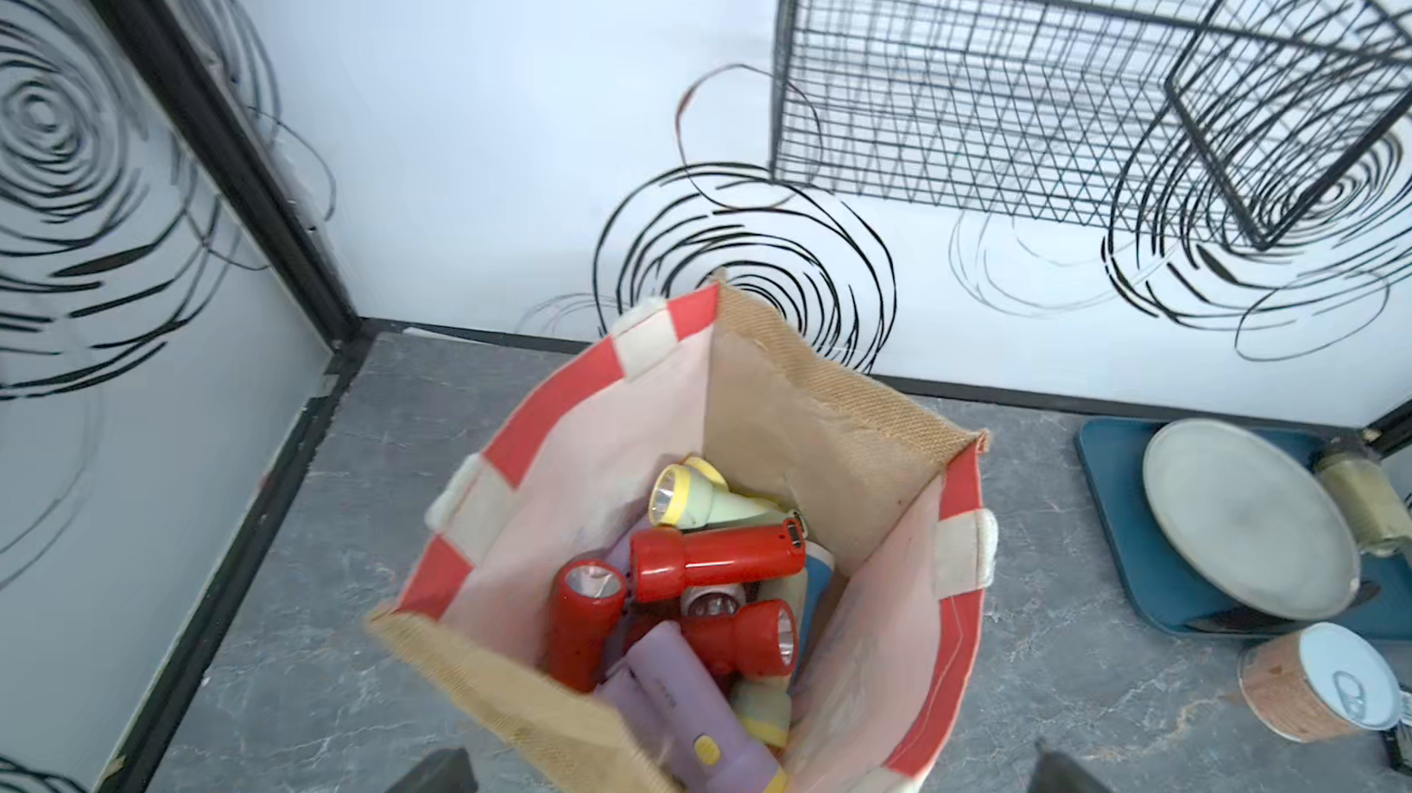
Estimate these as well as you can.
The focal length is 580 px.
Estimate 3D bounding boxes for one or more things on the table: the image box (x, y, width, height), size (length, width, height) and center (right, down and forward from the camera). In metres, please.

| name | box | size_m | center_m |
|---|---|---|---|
| cylindrical can | [1239, 622, 162, 120] | [0.080, 0.071, 0.062] | [0.491, 0.223, 0.423] |

